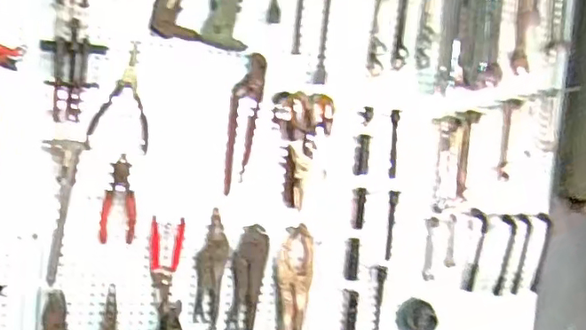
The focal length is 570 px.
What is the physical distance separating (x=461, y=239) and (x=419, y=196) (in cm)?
12.8

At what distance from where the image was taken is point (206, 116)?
932 millimetres

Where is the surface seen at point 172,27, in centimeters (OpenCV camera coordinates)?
(-19.2, -22.0, 90.2)

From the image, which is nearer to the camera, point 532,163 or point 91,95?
point 91,95

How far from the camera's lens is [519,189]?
1095mm

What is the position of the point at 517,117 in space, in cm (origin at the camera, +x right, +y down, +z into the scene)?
(42.5, -9.0, 107.4)

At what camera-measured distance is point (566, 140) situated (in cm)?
119.1

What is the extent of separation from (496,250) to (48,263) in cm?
80.7

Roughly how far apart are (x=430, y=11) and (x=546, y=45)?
25.8 centimetres

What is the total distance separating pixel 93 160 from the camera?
0.880 m

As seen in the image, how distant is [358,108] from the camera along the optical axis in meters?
0.998

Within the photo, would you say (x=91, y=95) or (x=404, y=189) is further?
(x=404, y=189)

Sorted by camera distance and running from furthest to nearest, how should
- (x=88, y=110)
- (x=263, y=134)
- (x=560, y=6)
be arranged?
(x=560, y=6) → (x=263, y=134) → (x=88, y=110)

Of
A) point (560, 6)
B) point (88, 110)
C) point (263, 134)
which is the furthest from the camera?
point (560, 6)

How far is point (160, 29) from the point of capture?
0.898m

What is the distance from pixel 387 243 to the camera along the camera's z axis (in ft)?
3.304

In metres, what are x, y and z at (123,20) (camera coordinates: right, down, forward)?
(-0.261, -0.223, 0.875)

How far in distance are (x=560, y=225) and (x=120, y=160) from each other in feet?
3.074

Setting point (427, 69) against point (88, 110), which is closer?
point (88, 110)

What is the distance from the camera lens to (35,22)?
2.828 feet

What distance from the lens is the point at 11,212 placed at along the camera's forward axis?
2.883 ft

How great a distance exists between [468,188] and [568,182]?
282 millimetres

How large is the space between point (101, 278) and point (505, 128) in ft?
2.534
